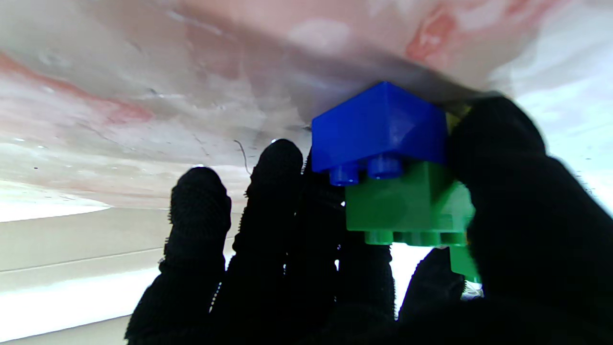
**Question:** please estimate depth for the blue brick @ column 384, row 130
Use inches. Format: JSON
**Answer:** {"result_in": 2.6}

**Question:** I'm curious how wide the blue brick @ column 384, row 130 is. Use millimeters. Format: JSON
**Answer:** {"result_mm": 24}

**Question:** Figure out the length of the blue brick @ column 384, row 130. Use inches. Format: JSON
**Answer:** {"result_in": 1.6}

